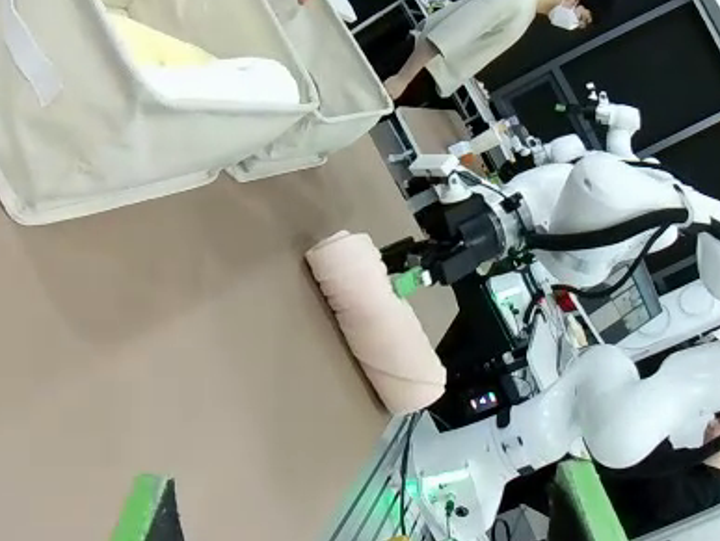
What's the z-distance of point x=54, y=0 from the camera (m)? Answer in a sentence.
I'd say 0.354 m.

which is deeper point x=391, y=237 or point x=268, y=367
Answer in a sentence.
Point x=391, y=237 is further.

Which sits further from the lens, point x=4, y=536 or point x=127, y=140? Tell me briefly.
Farther: point x=127, y=140

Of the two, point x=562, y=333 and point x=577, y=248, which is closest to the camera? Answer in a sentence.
It's point x=577, y=248.

